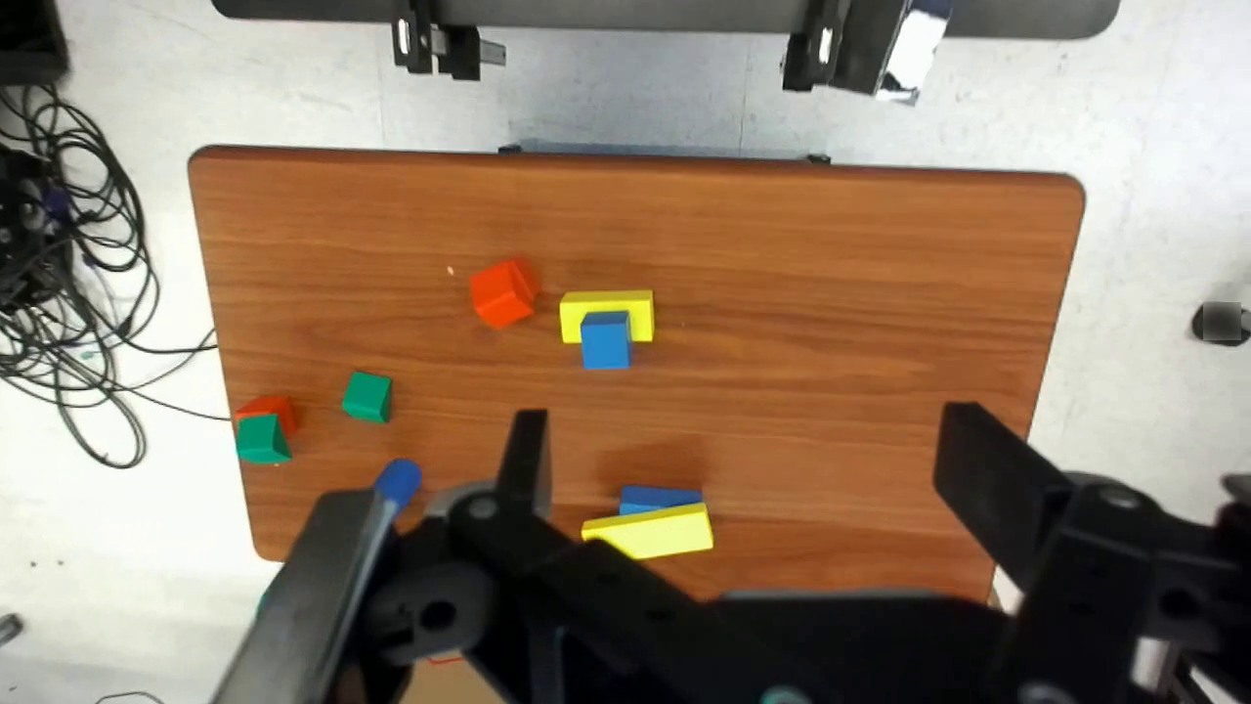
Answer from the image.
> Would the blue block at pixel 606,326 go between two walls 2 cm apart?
no
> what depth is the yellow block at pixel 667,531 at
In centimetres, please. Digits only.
50.1
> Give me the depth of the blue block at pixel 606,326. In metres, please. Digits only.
0.443
